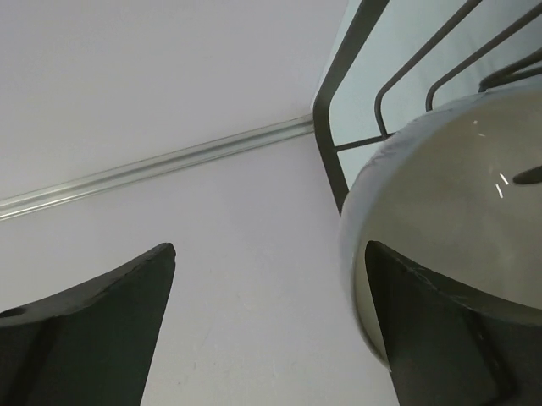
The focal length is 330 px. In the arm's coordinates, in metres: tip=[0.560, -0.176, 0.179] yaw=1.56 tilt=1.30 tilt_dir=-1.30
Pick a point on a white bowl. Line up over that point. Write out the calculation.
White bowl: pixel (449, 211)
Going straight down, the gripper lands at: (459, 191)
Error right in the picture ≈ 0.008 m (measured in the arm's xy plane; from this camera angle, the point appears left of the landing spot)
Error up in the picture ≈ -0.006 m
Picture right, in the arm's axes = (cos(yaw), sin(yaw)) = (cos(1.56), sin(1.56)) = (0.011, 1.000)
Picture up, in the arm's axes = (-sin(yaw), cos(yaw)) = (-1.000, 0.011)
Move = error right × picture right + error up × picture up = 0.008 × (0.011, 1.000) + (-0.006) × (-1.000, 0.011) = (0.006, 0.008) m
New position = tip + move = (0.560, -0.176) + (0.006, 0.008) = (0.566, -0.168) m
Distance to move = √(0.006² + 0.008²) = 0.010 m
Lined up before moving (within 0.02 m)? 0.010 < 0.02, so yes
